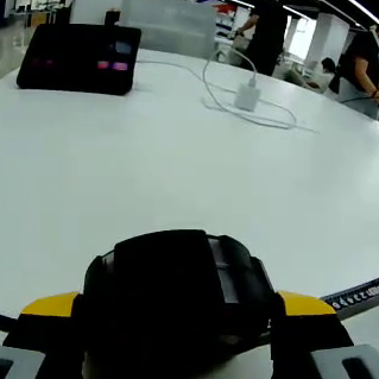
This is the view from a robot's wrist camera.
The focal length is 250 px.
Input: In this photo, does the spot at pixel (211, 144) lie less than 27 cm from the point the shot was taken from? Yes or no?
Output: no
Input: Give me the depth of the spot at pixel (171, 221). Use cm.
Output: 21.9 cm
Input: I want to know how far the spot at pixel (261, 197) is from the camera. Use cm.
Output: 27.8 cm
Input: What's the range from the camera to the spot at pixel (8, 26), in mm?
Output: 3629 mm
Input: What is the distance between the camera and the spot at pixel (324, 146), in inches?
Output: 19.0 in
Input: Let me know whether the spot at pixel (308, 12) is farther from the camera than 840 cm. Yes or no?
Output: no
